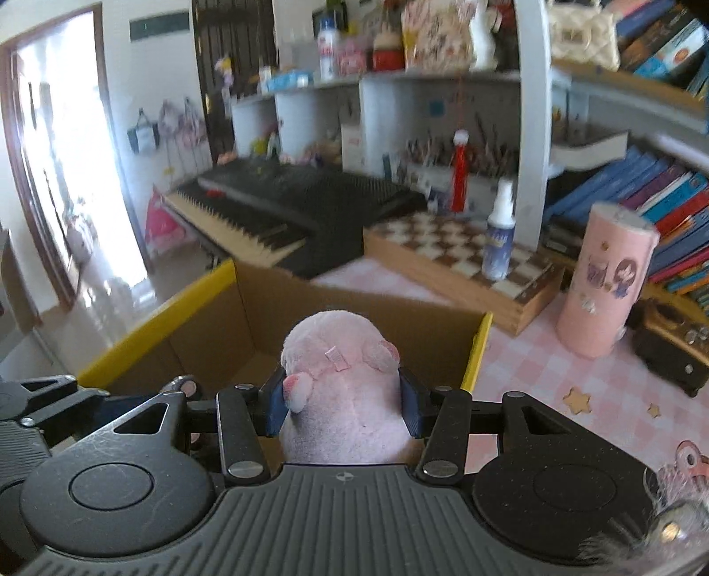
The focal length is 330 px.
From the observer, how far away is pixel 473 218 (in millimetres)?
609

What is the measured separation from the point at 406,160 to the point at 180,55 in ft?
7.102

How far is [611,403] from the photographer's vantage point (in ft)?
0.807

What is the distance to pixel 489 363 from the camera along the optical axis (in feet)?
1.063

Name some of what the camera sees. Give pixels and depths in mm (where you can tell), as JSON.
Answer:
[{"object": "pink canister", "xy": [607, 283], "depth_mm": 256}, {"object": "cardboard box", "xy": [213, 328], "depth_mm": 301}, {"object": "dark small box", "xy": [668, 350]}, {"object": "chessboard case", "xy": [461, 269], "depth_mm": 397}, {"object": "pink checked cover", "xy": [593, 390], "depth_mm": 266}]

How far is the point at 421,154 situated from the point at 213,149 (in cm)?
199.6

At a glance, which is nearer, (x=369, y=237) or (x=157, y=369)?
(x=157, y=369)

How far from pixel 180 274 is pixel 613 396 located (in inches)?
96.14

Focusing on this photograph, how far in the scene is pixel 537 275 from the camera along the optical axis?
1.223ft

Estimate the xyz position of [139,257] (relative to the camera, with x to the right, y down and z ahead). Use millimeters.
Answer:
(-1595, -296, 2251)

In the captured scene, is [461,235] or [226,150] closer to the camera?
[461,235]

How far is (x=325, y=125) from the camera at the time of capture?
3.403 feet

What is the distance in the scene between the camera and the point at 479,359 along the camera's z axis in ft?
0.579

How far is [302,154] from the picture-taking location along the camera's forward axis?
102.0 centimetres

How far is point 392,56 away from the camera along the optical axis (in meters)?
0.527

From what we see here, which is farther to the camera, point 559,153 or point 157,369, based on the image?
point 559,153

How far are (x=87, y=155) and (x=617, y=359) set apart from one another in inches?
114.53

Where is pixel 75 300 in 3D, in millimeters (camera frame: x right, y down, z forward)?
(-2171, 48, 2056)
